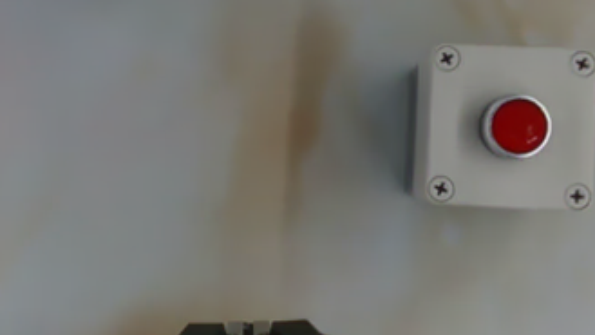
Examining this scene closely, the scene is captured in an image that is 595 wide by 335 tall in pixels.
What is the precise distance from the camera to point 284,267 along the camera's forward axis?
0.461 metres

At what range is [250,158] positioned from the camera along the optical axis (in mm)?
461

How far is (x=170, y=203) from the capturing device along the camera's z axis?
0.461 m

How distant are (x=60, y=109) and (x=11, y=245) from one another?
8.2 centimetres

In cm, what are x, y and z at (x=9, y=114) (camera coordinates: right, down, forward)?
(-16.5, -3.0, 46.1)

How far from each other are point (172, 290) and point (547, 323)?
0.207m

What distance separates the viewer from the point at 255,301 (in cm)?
46.0

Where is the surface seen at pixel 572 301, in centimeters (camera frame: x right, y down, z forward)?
(15.0, 7.3, 46.1)

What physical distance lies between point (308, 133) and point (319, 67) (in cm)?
3.8

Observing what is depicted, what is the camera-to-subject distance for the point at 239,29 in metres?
0.462

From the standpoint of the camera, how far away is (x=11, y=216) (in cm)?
46.1

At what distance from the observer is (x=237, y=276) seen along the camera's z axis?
18.14 inches

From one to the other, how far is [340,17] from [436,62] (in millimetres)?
99

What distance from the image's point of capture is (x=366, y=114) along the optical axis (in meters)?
0.461

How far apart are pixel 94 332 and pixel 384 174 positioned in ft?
0.608

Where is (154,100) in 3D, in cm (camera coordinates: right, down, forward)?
(-8.2, -3.8, 46.1)

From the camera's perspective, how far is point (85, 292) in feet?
1.510

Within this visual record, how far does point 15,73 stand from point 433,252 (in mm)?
258
